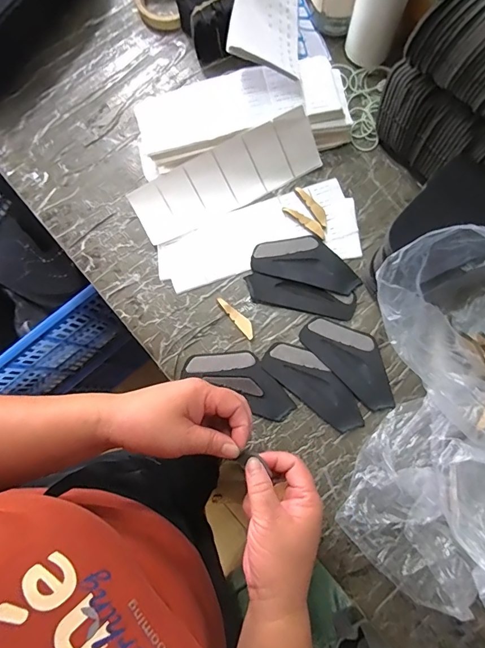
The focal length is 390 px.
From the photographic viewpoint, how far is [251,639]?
306 millimetres

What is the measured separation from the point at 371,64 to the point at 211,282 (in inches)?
15.03

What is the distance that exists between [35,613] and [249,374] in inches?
12.49

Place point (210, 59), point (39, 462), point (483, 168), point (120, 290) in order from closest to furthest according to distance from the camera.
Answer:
point (39, 462), point (483, 168), point (120, 290), point (210, 59)

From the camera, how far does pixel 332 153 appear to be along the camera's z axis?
0.541 m

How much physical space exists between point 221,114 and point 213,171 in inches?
2.73

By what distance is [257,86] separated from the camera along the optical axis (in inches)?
20.01

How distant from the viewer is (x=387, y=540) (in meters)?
0.431

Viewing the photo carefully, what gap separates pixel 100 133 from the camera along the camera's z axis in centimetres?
57.0

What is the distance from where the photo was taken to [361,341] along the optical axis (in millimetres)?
484

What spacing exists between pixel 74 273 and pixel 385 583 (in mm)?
684

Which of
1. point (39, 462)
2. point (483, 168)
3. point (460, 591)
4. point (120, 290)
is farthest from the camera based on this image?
point (120, 290)

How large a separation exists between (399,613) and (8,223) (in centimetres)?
87.6

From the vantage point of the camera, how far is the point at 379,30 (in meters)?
0.509

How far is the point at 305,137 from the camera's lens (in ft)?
1.667

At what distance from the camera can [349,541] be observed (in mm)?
441

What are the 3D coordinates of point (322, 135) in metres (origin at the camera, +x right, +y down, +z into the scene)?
(0.107, -0.251, 0.522)

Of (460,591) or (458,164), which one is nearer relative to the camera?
(460,591)

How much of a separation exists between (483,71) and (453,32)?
0.047 metres

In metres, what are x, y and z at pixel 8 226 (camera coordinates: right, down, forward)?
(-0.442, -0.185, 0.774)

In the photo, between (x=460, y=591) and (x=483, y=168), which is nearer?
(x=460, y=591)

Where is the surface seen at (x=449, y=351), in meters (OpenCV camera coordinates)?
(0.232, 0.031, 0.425)
